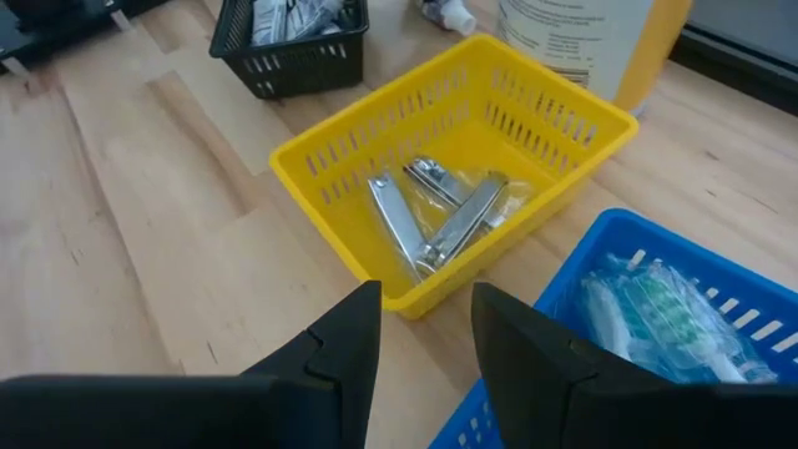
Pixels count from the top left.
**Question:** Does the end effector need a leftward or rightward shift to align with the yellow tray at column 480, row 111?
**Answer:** Right!

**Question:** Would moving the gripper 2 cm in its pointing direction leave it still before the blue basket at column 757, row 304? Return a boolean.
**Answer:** true

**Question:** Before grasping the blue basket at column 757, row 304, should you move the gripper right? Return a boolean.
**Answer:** true

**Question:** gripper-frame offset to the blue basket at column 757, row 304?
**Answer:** Go 124 mm right, 24 mm down and 34 mm forward.

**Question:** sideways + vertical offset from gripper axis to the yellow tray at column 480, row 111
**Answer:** In the tool frame, pointing the fingers straight at the yellow tray at column 480, row 111 calls for a shift of 46 mm right and 33 mm up.

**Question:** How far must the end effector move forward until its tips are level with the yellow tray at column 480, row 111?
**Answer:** 189 mm ahead.

